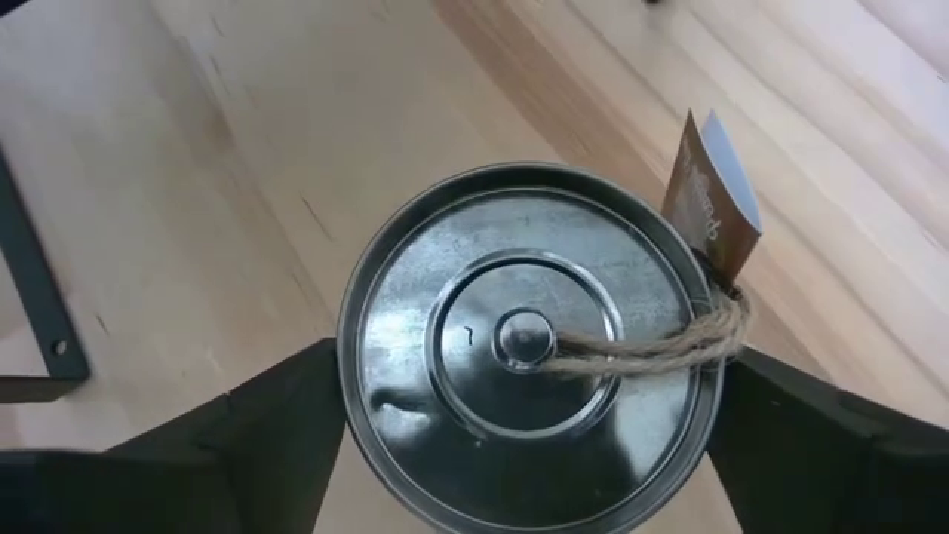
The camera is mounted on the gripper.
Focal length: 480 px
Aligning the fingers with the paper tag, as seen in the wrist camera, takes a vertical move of 3 cm up.
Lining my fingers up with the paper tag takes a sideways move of 4 cm to the right.
